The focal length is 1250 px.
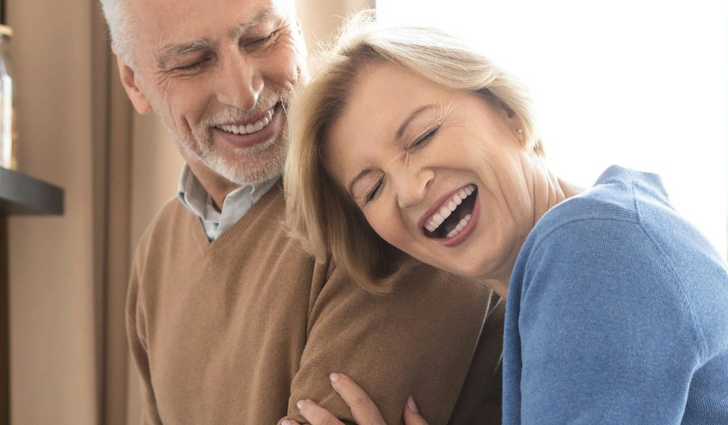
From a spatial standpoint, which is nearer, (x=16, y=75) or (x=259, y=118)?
(x=259, y=118)

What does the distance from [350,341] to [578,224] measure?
35 centimetres

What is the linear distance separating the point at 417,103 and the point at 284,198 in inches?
10.7

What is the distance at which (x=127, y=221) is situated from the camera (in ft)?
7.58

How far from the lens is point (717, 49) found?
98.6 inches

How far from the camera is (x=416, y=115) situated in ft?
4.02

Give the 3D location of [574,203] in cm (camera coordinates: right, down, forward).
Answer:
(17, -1, 102)

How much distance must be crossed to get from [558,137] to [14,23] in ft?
3.41

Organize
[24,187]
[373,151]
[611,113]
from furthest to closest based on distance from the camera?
[611,113] > [24,187] > [373,151]

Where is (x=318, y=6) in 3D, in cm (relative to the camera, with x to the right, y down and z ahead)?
(-8, -37, 230)

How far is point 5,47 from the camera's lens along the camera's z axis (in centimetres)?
206

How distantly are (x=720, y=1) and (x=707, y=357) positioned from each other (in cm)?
168

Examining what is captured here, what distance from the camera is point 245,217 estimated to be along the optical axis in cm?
145

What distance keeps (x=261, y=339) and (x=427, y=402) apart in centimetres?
19

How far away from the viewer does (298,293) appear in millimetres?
1333

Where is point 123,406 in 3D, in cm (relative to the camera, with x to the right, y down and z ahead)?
(-45, 36, 229)

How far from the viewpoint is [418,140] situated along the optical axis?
1223 millimetres

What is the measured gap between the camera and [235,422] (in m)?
1.36

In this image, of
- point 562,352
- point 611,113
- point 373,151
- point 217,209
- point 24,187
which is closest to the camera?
point 562,352

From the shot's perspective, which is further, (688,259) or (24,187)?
(24,187)

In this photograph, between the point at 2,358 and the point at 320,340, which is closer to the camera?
the point at 320,340

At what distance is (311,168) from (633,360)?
458mm

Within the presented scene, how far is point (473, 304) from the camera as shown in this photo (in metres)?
1.34
